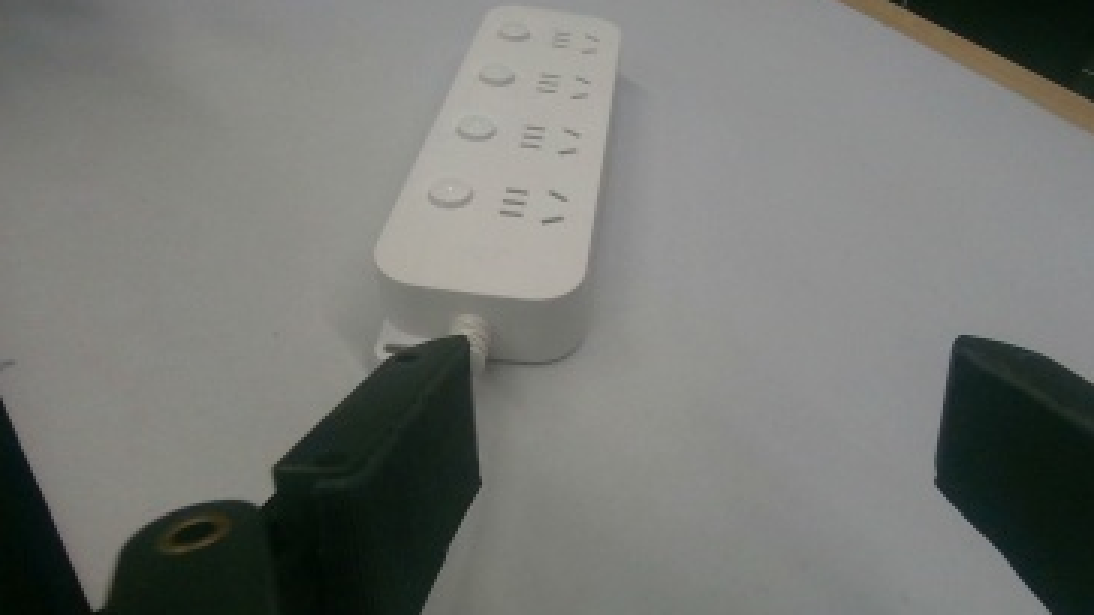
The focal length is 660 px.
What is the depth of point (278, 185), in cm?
26.6
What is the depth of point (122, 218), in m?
0.24
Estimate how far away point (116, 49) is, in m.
0.31
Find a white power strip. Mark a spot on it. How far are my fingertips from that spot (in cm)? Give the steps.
Where the fingertips would meet: pixel (686, 369), depth ≈ 11.2 cm
White power strip: pixel (483, 248), depth ≈ 21.3 cm
Forward = object depth - fingertip depth = 21.3 - 11.2 = 10.1 cm
Right of the fingertips ≈ -5.8 cm
Down from the fingertips ≈ -3.3 cm
Distance = sqrt(forward^2 + right^2 + down^2) = sqrt(10.1^2 + (-5.8)^2 + (-3.3)^2) = 12.1 cm
